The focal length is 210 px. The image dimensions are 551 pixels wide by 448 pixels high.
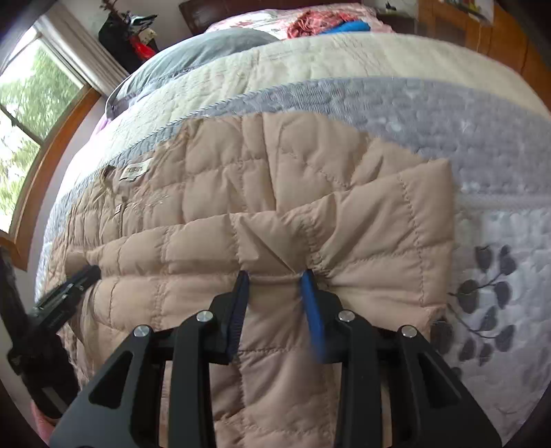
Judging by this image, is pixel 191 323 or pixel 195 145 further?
pixel 195 145

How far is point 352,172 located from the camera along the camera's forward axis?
131 mm

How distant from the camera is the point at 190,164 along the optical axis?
0.184 metres

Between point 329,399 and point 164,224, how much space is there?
0.599 ft

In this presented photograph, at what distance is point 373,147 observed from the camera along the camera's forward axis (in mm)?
131

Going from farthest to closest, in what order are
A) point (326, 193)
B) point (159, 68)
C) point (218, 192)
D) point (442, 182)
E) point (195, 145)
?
point (159, 68) → point (195, 145) → point (218, 192) → point (326, 193) → point (442, 182)

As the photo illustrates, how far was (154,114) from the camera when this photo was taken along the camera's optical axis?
27.9 cm

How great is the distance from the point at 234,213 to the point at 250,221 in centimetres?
2.8

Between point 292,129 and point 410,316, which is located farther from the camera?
point 292,129

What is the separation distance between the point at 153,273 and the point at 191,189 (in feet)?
0.259

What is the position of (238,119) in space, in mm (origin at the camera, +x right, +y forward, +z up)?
(-37, 188, 105)

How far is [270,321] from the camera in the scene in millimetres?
109

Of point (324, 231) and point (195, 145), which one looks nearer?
point (324, 231)

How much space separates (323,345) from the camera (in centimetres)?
6.6

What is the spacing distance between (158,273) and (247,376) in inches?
3.84

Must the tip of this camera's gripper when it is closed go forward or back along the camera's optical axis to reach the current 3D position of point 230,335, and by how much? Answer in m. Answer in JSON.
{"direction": "back", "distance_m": 0.058}

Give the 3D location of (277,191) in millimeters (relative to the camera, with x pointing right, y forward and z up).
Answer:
(1, 142, 24)

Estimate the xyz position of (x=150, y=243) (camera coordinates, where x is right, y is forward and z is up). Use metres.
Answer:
(-0.099, 0.145, -0.014)

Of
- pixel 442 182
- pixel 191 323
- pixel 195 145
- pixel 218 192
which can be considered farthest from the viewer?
pixel 195 145

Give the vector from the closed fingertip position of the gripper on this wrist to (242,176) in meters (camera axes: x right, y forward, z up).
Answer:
(-0.027, 0.030, 0.075)

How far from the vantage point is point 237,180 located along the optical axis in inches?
6.28

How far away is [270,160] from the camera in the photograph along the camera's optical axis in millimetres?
156

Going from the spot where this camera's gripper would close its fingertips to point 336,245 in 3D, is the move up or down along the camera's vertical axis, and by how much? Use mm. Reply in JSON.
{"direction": "up", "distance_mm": 26}

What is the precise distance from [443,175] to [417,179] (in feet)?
0.062

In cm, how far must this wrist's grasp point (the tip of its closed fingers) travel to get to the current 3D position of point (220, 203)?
7.4

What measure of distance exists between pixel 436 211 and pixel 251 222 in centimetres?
10.8

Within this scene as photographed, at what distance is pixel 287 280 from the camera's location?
118mm
